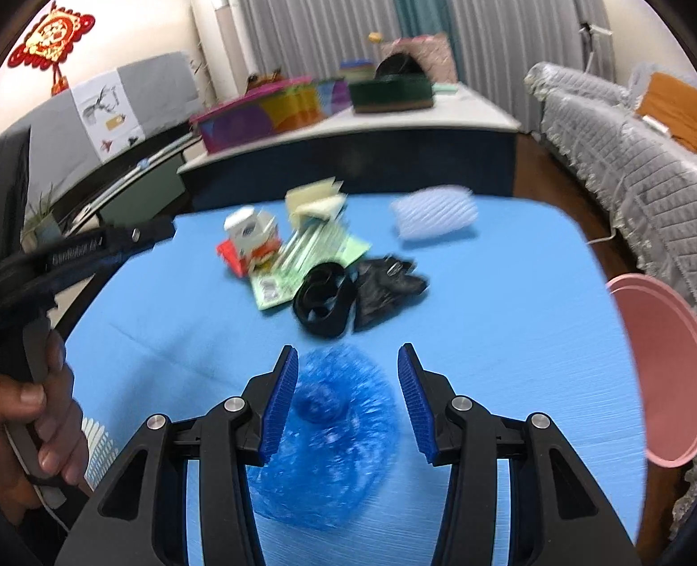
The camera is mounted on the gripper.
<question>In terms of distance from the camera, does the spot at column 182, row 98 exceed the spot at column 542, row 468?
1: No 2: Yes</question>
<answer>2</answer>
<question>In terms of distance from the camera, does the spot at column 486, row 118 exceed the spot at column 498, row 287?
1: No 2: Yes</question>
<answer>2</answer>
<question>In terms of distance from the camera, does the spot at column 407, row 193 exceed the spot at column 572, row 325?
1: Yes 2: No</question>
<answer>1</answer>
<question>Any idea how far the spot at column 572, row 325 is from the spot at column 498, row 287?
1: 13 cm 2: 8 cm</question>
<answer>2</answer>
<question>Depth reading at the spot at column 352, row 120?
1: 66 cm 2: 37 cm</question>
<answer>2</answer>
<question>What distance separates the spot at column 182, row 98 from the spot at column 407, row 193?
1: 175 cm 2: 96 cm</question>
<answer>1</answer>
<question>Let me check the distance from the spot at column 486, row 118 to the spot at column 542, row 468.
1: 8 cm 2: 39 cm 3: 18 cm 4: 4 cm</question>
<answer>2</answer>
